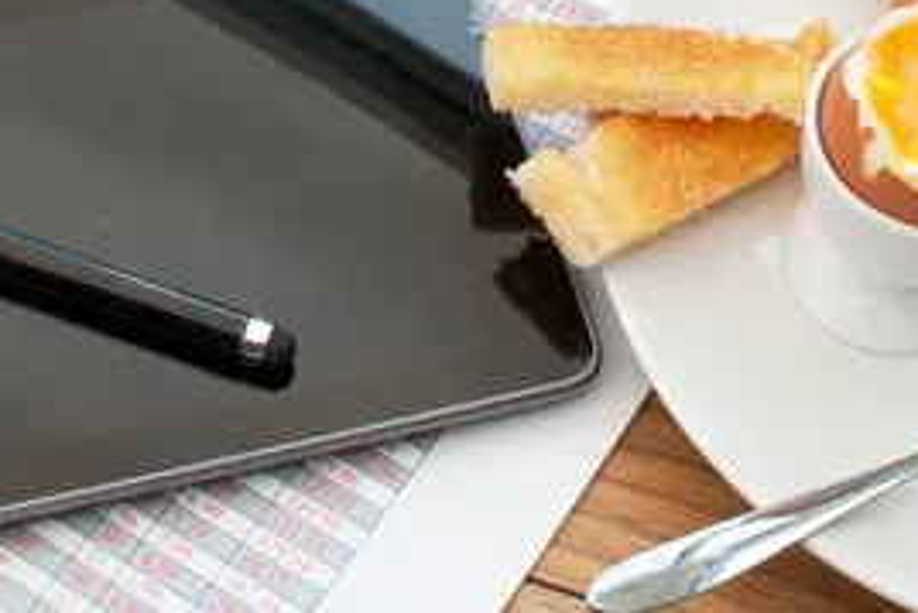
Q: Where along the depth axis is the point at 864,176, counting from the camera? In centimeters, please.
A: The range from the camera to the point at 864,176 is 60.2cm.
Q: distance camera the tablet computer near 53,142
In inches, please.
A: In this image, the depth of the tablet computer near 53,142 is roughly 26.5in.
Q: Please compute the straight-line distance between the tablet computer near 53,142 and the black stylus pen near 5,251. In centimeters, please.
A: The real-world distance between the tablet computer near 53,142 and the black stylus pen near 5,251 is approximately 3.1cm.
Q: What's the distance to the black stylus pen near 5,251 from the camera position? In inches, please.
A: The estimated depth of the black stylus pen near 5,251 from the camera is 25.6in.
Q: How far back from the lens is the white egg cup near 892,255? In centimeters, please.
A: The camera sees the white egg cup near 892,255 at a depth of 60.8cm.
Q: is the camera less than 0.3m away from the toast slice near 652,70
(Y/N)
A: N
